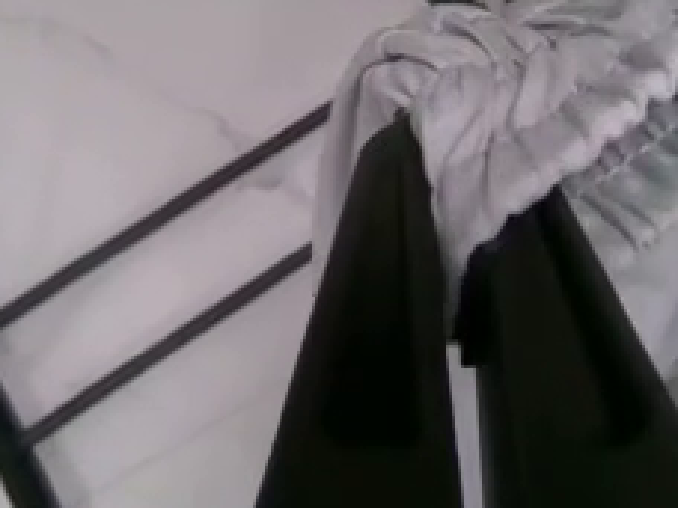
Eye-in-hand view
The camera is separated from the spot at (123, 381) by 41.7 inches.
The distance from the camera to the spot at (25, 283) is 44.4 inches.
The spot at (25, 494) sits 38.7 inches from the camera.
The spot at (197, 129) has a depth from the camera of 46.6 inches.
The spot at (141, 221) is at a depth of 44.6 inches.
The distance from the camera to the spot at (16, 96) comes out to 48.6 inches.
